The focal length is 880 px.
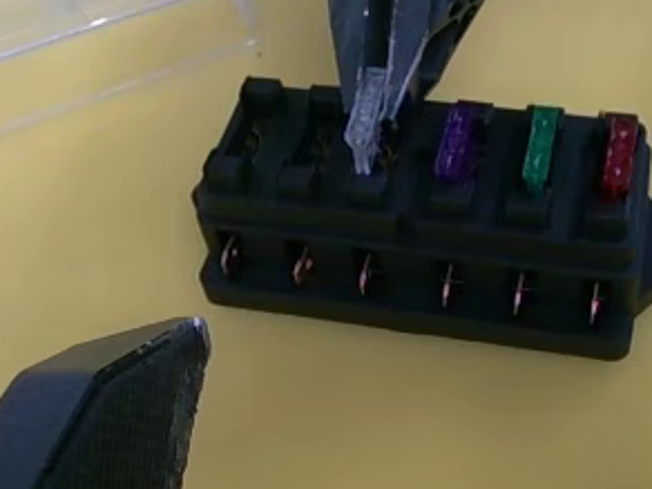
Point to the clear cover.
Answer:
(77, 21)

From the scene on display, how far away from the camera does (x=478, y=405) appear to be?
7.05 inches

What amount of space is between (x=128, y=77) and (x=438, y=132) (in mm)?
109

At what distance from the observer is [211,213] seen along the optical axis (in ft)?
0.622

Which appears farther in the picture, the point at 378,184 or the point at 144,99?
the point at 144,99

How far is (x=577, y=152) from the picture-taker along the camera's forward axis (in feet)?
0.583

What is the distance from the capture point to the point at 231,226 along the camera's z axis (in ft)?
0.623

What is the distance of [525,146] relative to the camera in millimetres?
180

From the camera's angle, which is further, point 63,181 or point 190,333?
point 63,181

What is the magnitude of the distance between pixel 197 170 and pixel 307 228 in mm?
59

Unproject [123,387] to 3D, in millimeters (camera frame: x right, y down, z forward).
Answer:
(-18, 13, 80)

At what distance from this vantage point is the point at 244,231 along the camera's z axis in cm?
19.0

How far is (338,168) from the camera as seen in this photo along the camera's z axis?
18.6cm

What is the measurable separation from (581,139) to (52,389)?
0.133 m

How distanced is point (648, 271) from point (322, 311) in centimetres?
7.2

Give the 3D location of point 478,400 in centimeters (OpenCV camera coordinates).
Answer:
(3.2, 3.2, 18.0)

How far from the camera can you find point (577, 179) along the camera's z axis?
6.86 inches

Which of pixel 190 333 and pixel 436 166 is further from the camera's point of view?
pixel 436 166
